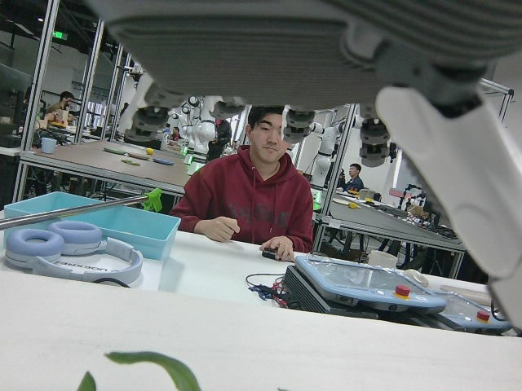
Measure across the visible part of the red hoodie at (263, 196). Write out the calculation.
Real span: about 51.3 cm
Opposite edges: (186, 183), (312, 205)
Span in pixels = sqrt((312 - 186)^2 + (205 - 183)^2) = 128 px
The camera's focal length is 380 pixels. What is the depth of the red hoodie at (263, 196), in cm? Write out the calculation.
Distance from the camera = focal length * real span / span in pixels = 380 * 51.3 / 128 = 152.3 cm
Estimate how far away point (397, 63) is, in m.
0.081
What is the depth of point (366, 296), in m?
0.748
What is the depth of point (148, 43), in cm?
8.8
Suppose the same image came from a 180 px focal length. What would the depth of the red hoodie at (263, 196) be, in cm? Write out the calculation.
Distance from the camera = focal length * real span / span in pixels = 180 * 51.3 / 128 = 72.1 cm
